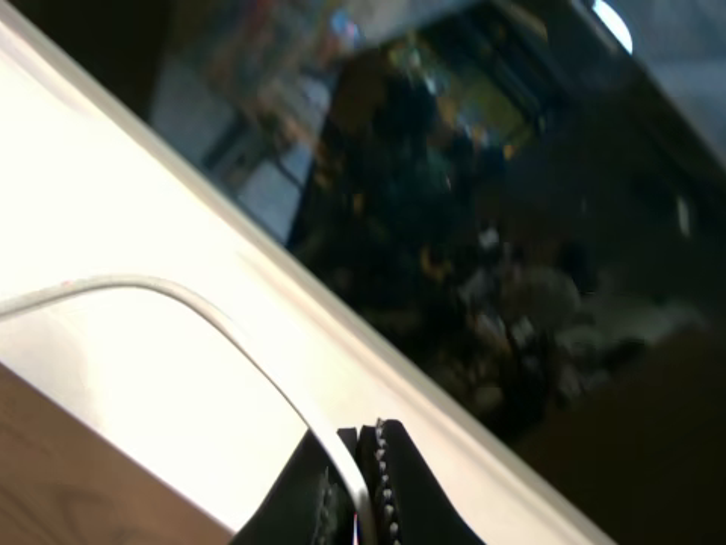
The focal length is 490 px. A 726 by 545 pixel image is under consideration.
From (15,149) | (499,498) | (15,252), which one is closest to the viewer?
(15,149)

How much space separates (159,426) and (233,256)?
0.281 m

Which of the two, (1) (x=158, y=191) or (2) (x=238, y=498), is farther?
(2) (x=238, y=498)

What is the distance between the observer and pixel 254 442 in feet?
2.214

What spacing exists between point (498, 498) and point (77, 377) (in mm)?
601

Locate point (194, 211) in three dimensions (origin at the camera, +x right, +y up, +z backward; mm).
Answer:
(-198, 72, -573)

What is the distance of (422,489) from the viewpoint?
66 millimetres

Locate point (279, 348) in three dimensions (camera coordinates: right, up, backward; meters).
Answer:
(-0.107, -0.097, -0.621)

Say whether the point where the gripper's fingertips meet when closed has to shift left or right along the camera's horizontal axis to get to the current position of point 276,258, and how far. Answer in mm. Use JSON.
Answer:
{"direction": "left", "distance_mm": 103}

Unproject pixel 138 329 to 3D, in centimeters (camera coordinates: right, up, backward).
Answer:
(-28.9, -7.3, -62.6)

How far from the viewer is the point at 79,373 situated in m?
0.655

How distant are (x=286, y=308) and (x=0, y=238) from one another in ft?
1.198

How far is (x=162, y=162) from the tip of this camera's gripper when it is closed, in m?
0.544

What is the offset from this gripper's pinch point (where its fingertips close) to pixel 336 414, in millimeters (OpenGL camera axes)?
(-33, -153, -554)

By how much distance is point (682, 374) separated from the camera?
1.515 m

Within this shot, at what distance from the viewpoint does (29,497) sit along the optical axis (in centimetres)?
56.5

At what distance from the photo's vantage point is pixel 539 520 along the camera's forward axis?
0.692 meters

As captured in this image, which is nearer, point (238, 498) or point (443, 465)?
point (443, 465)

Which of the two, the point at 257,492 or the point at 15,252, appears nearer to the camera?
the point at 15,252

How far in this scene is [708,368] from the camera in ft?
4.884

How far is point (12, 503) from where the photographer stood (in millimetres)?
550

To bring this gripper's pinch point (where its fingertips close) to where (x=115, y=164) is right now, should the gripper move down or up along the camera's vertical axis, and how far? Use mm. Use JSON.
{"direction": "up", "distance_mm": 158}

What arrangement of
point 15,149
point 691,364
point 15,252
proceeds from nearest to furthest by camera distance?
point 15,149
point 15,252
point 691,364

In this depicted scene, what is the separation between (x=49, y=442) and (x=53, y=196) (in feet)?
1.044

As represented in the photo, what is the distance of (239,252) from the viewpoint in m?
0.584

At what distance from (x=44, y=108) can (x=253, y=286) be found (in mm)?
308

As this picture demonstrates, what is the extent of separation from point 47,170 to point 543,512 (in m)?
0.783
